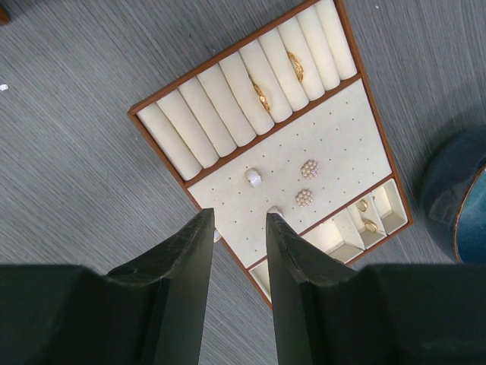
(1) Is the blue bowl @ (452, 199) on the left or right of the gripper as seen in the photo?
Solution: right
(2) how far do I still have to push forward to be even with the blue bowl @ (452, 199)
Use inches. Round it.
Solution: roughly 2 in
